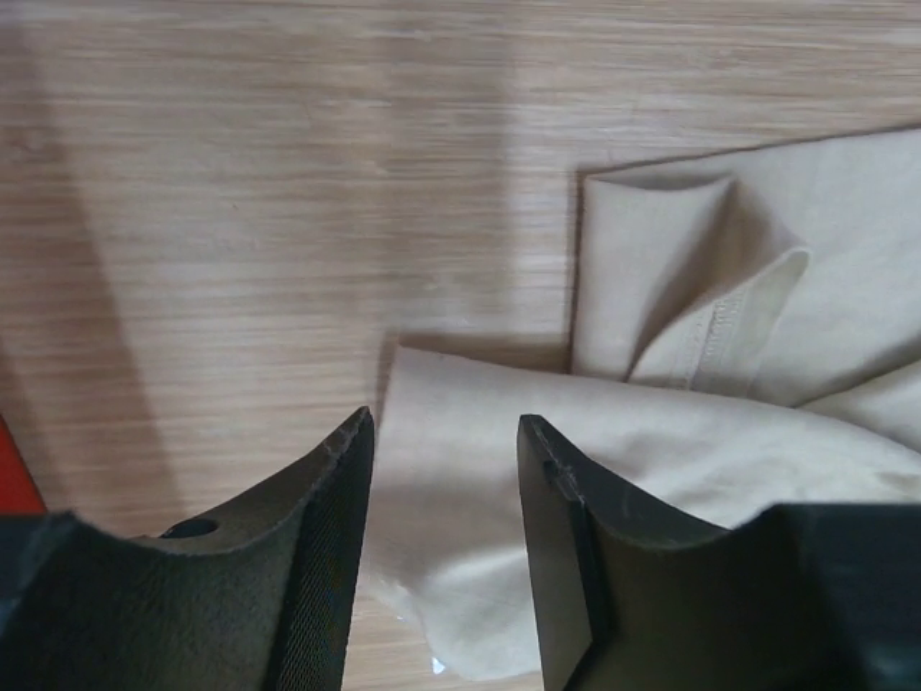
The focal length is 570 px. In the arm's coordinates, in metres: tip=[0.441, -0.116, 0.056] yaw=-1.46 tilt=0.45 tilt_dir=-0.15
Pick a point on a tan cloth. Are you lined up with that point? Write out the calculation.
Tan cloth: at (746, 277)
Spot straight below the gripper: (435, 353)
Error right in the picture ≈ 0.085 m
Error up in the picture ≈ 0.032 m
Picture right, in the arm's axes = (cos(yaw), sin(yaw)) = (cos(-1.46), sin(-1.46)) = (0.111, -0.994)
Picture up, in the arm's axes = (-sin(yaw), cos(yaw)) = (0.994, 0.111)
Move = error right × picture right + error up × picture up = 0.085 × (0.111, -0.994) + 0.032 × (0.994, 0.111) = (0.041, -0.081) m
Goal = tip + move = (0.441, -0.116) + (0.041, -0.081) = (0.482, -0.197) m
Length of the move = √(0.041² + (-0.081)²) = 0.091 m
Lined up (within 0.02 m)? 0.091 ≥ 0.02, so no
